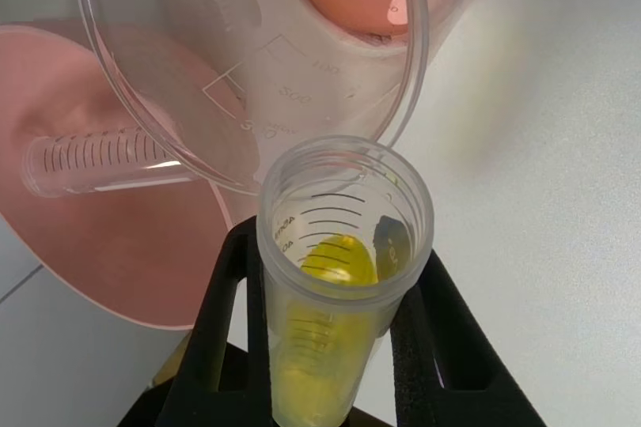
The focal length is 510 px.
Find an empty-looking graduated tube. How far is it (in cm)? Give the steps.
Position in the image: (112, 159)
Opposite edges: (104, 131), (111, 189)
Apparent span = sqrt((111 - 104)**2 + (189 - 131)**2) = 58 px
Physical span ~ 2.7 cm
Depth = focal length * physical span / apparent span = 510 * 2.7 / 58 = 23.7 cm
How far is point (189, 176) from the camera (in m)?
0.243
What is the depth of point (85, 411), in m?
0.606
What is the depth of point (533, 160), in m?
0.202
